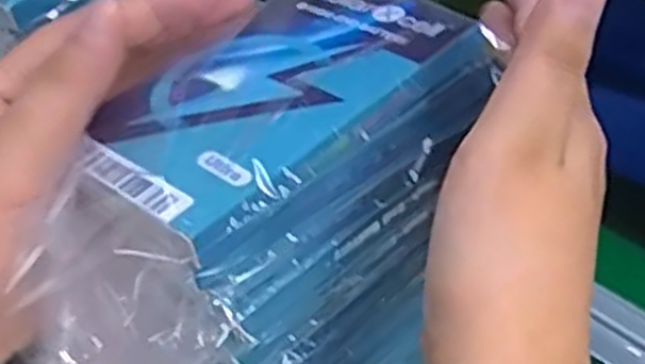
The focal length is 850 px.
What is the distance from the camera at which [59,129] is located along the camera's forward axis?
245 millimetres

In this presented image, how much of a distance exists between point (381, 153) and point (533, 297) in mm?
76

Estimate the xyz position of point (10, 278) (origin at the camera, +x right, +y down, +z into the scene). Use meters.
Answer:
(-0.089, 0.027, 0.246)

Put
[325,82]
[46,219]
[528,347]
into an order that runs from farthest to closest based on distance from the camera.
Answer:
[325,82] > [46,219] > [528,347]

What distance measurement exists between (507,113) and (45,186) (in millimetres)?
132

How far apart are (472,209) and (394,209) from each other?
0.070m

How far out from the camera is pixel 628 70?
56.6 centimetres

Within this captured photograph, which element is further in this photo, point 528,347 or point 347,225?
point 347,225

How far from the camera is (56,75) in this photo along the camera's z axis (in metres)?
0.249

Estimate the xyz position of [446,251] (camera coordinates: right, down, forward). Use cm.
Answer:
(3.4, 1.9, 23.5)

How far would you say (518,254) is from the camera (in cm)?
22.5

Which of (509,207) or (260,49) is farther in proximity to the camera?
(260,49)

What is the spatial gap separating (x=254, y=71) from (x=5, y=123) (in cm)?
8.2

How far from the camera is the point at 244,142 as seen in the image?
0.841 ft

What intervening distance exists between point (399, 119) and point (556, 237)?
0.070 meters

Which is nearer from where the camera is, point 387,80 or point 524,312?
point 524,312

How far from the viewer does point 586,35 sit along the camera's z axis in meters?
0.241

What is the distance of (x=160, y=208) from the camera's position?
23.8 cm

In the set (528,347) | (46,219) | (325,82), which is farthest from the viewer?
(325,82)

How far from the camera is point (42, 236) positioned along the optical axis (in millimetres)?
248

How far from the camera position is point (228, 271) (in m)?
0.246

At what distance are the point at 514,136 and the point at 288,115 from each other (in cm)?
7.0

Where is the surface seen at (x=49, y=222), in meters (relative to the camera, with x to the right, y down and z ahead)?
(-0.079, 0.012, 0.248)
